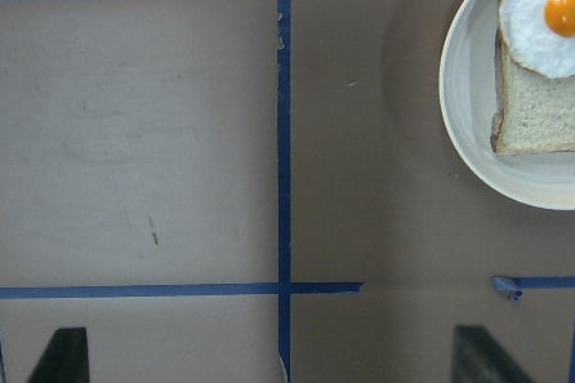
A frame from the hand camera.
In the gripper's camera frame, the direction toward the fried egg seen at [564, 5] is up.
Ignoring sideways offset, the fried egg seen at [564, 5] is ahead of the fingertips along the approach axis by 255 mm.
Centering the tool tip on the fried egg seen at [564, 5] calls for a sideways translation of 221 mm right.
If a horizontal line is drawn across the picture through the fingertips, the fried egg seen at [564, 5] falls above it.
